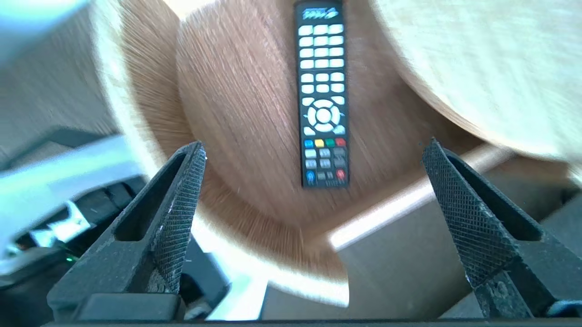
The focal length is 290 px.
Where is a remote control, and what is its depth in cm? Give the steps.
Location: (320, 34)
Edges: (298, 94), (346, 92)
Size in pixels = √((346 - 298)² + (94 - 92)²) = 48 px
Physical size ≈ 5.1 cm
Distance = focal length × physical size / size in pixels = 290 × 5.1 / 48 = 30.8 cm
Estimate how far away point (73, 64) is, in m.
0.724
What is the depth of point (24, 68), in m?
0.727
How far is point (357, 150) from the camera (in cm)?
31.6
